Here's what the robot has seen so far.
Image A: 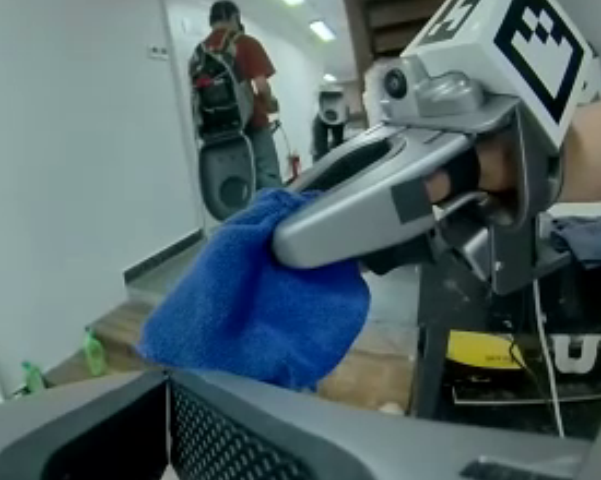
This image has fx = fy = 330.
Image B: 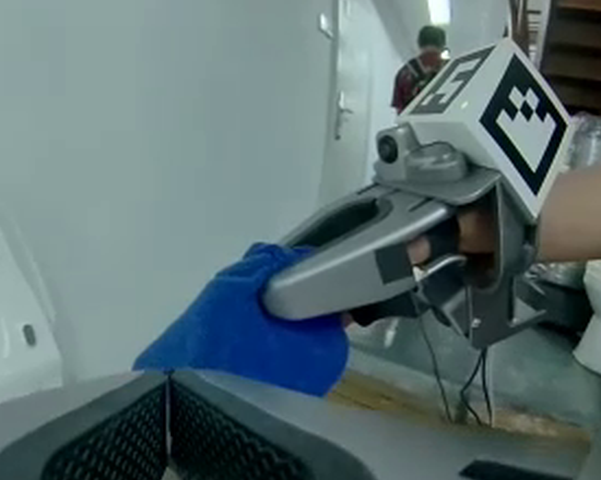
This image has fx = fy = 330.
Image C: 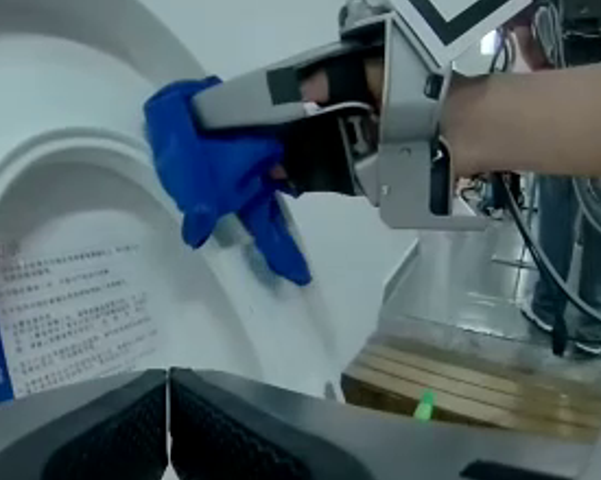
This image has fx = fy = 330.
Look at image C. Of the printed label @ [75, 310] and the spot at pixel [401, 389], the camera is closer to the printed label @ [75, 310].
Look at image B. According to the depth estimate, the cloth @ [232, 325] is 165mm from the camera.
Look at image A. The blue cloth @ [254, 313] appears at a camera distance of 169mm.
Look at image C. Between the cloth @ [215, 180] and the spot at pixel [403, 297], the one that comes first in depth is the cloth @ [215, 180].
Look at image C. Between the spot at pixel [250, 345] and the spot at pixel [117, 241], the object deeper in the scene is the spot at pixel [250, 345].
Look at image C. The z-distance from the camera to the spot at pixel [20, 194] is 139mm.
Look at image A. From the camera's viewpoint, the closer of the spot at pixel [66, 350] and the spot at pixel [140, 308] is the spot at pixel [66, 350].
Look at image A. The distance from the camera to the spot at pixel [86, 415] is 67mm.
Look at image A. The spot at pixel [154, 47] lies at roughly 1999mm from the camera.
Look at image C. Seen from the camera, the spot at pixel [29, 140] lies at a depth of 115mm.
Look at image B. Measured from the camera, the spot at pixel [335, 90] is 2194mm away.
